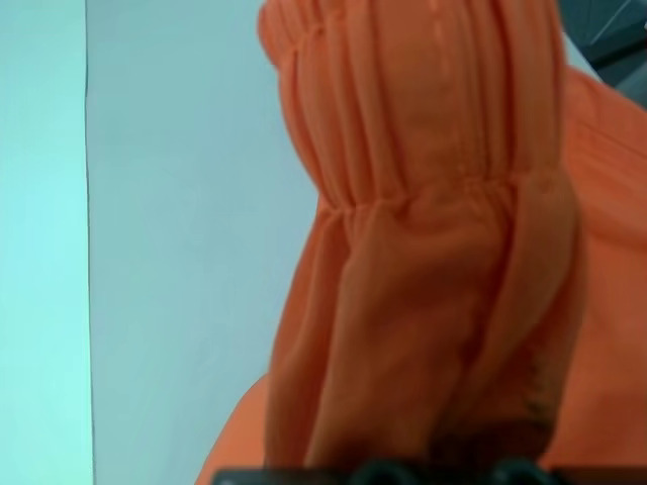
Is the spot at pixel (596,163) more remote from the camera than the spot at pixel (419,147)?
yes
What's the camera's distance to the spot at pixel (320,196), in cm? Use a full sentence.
Along the camera's viewing axis, the spot at pixel (320,196) is 8.7 cm out.
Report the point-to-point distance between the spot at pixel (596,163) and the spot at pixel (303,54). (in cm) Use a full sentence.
The Euclidean distance from the spot at pixel (596,163) to the spot at pixel (303,54) measures 14.2 cm.
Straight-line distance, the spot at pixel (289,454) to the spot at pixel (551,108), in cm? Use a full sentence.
Measured in 3D, the distance from the spot at pixel (289,454) to the spot at pixel (551,108) is 8.7 cm.
